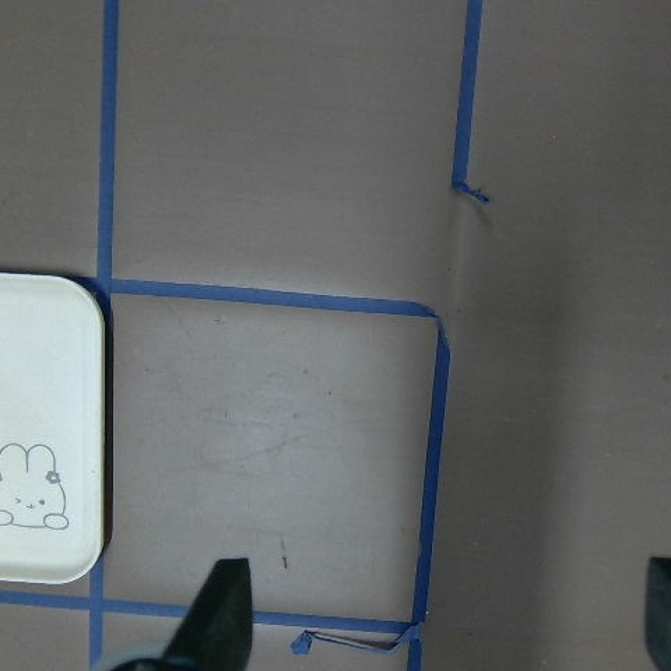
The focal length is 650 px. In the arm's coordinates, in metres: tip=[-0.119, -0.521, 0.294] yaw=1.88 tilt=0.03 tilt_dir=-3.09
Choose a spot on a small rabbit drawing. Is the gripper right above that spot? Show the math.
Small rabbit drawing: pixel (30, 496)
Where the gripper would land: (422, 385)
Error right in the picture ≈ -0.287 m
Error up in the picture ≈ -0.075 m
Picture right, in the arm's axes = (cos(yaw), sin(yaw)) = (cos(1.88), sin(1.88)) = (-0.304, 0.953)
Picture up, in the arm's axes = (-sin(yaw), cos(yaw)) = (-0.953, -0.304)
Move = error right × picture right + error up × picture up = -0.287 × (-0.304, 0.953) + (-0.075) × (-0.953, -0.304) = (0.159, -0.251) m
New position = tip + move = (-0.119, -0.521) + (0.159, -0.251) = (0.040, -0.772) m
Length of the move = √(0.159² + (-0.251)²) = 0.297 m
Lined up (within 0.02 m)? 0.297 ≥ 0.02, so no
